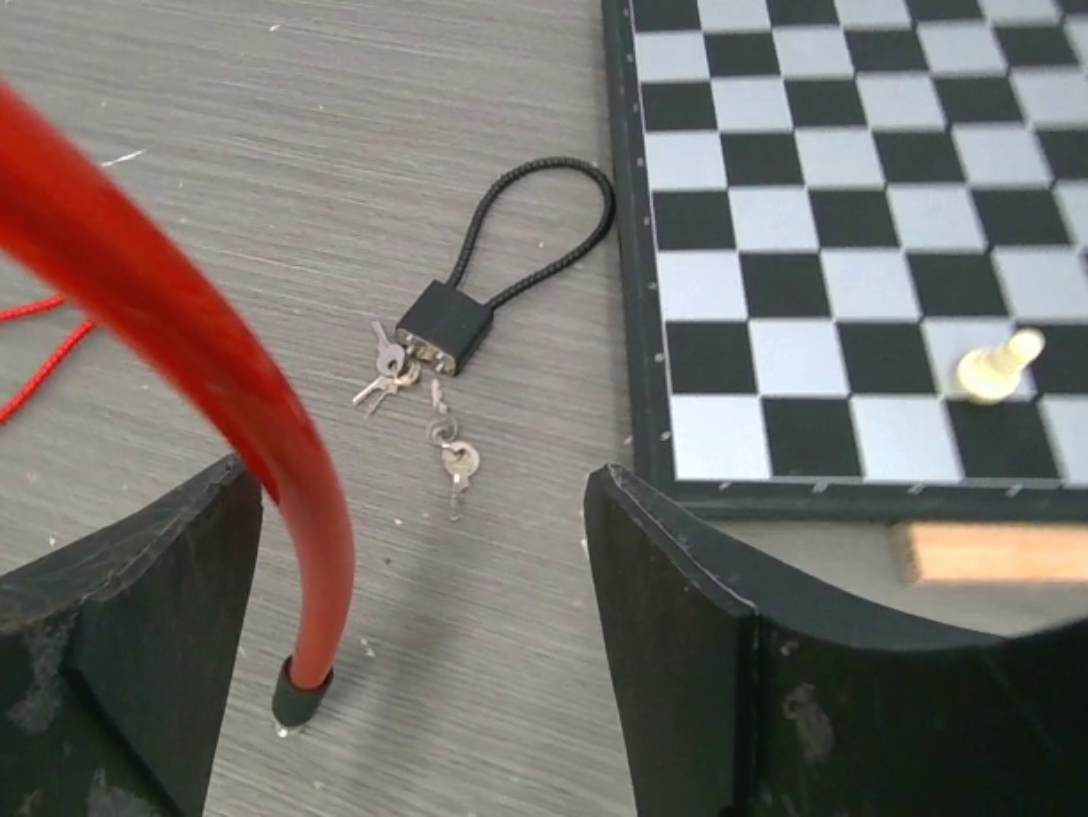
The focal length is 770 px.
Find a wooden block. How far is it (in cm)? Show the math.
Position in the image: (1003, 553)
Edge pixels: (1017, 524), (1017, 583)
Size in the image = 583 - 524 = 59 px
Actual size: about 2.1 cm
Depth = focal length * actual size / size in the image = 770 * 2.1 / 59 = 27.4 cm
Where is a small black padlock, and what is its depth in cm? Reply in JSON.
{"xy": [446, 327], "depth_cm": 33.9}
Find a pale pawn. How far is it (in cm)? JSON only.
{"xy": [993, 366], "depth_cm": 29.6}
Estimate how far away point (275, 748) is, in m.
0.285
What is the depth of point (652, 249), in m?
0.346
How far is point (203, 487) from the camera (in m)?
0.125
